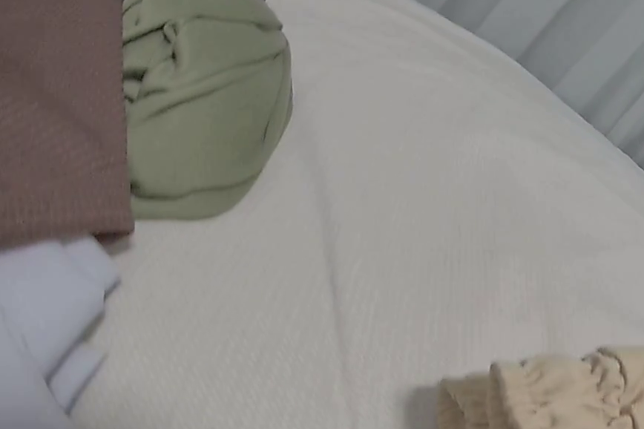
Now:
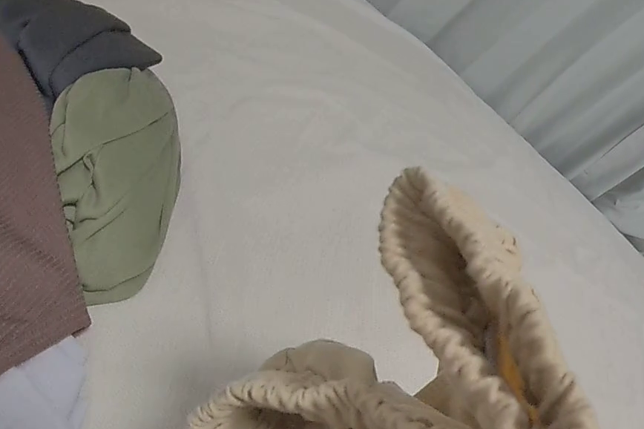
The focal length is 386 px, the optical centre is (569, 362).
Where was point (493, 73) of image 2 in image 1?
[584, 87]
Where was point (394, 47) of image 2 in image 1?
[489, 58]
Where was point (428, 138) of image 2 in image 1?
[547, 131]
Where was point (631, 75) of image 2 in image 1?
out of view
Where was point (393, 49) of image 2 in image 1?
[489, 59]
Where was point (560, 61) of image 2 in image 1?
out of view
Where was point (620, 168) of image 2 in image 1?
out of view
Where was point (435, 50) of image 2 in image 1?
[524, 68]
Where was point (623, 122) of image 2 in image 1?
out of view
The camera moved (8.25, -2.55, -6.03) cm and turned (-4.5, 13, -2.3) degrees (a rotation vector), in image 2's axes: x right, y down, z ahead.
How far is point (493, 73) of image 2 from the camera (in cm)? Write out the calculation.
In image 1: (584, 87)
Lens distortion: too large to triangulate
Depth ≈ 90.8 cm
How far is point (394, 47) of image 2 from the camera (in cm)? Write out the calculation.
In image 1: (489, 58)
Lens distortion: too large to triangulate
Depth ≈ 58.6 cm
